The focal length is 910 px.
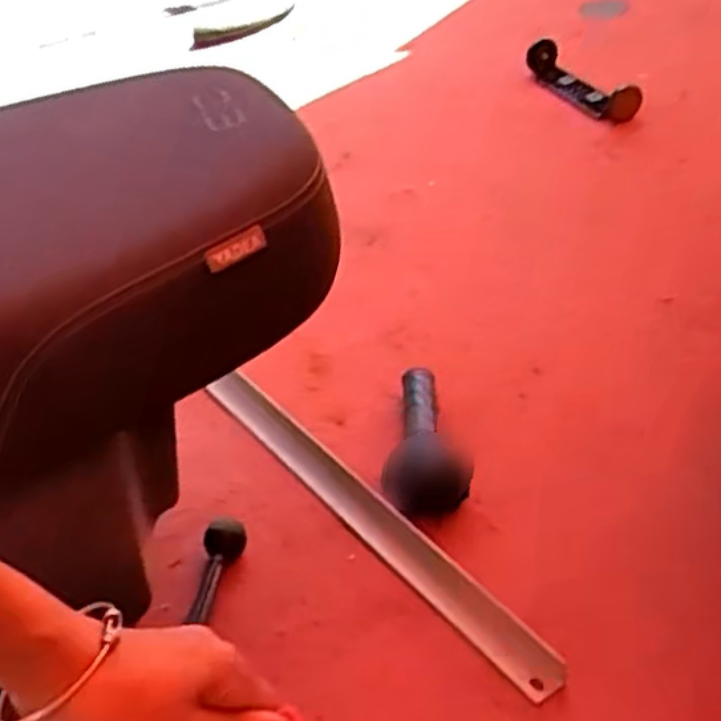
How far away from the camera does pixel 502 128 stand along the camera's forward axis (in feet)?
4.44

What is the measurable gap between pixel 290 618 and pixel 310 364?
12.44 inches

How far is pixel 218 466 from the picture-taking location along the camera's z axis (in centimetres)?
92.7

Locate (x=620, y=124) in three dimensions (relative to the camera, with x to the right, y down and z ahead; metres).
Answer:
(0.372, -0.338, 1.292)

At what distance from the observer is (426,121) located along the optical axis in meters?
1.41

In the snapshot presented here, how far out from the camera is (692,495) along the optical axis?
83.8 centimetres

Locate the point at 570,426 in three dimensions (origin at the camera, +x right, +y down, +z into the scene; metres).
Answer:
(0.213, 0.067, 0.922)

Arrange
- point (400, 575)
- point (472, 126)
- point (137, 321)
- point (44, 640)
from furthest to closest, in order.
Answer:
point (472, 126)
point (400, 575)
point (137, 321)
point (44, 640)

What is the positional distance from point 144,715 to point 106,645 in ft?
0.10

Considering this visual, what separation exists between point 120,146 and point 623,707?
59.3 cm

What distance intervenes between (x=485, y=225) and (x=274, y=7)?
95.3 centimetres

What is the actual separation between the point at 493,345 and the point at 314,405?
21.4cm

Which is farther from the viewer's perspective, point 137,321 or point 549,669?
point 549,669

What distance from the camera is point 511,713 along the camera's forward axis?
27.62 inches

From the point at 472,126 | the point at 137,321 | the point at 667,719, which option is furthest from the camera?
the point at 472,126

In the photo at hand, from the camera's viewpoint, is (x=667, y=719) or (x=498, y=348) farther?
(x=498, y=348)

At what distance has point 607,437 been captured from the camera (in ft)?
2.96

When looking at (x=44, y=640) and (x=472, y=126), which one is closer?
(x=44, y=640)

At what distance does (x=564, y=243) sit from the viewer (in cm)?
115.8

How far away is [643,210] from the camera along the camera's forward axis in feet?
3.81

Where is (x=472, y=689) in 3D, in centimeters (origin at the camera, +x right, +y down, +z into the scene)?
(8.8, 25.9, 71.7)

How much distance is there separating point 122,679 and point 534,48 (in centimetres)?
129.0

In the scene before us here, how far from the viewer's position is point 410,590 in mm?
791
